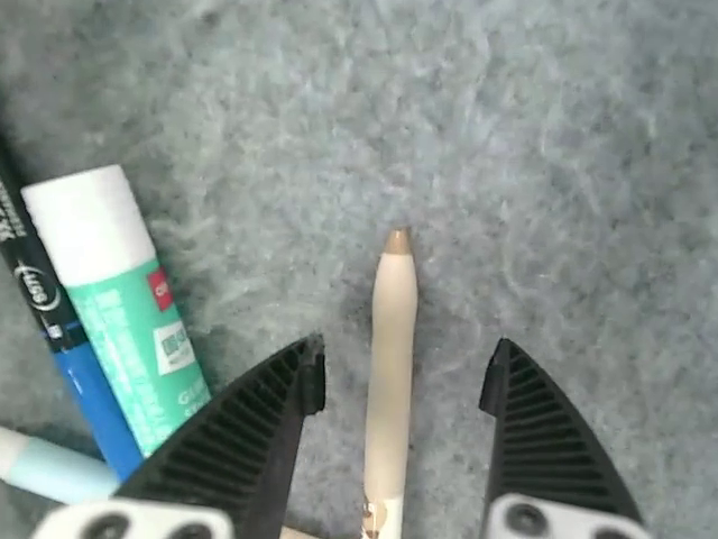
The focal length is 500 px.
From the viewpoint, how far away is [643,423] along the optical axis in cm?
14.8

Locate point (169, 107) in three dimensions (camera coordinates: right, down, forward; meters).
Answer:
(-0.046, -0.038, 0.119)

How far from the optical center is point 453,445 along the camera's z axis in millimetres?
146

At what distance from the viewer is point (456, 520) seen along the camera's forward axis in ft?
0.501

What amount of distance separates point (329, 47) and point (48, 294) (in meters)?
0.087

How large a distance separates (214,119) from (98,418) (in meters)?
0.079

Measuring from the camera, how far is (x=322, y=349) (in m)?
0.131

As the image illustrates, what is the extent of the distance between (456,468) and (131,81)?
133 mm

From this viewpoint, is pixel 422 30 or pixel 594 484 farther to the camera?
pixel 422 30

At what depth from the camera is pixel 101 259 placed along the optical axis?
4.34 inches

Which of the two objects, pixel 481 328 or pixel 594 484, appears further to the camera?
pixel 481 328

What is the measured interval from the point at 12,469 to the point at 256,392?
7.5cm

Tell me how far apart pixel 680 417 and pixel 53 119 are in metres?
0.184

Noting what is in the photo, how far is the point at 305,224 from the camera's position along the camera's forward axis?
12.7 cm

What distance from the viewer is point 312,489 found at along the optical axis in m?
0.147

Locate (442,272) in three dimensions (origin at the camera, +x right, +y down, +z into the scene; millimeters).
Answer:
(20, 1, 133)

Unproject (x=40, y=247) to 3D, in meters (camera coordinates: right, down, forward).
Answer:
(-0.076, -0.005, 0.118)

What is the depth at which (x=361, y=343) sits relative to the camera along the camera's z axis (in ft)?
0.448

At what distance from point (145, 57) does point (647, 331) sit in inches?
5.76

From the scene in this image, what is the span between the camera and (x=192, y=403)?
12.3 centimetres
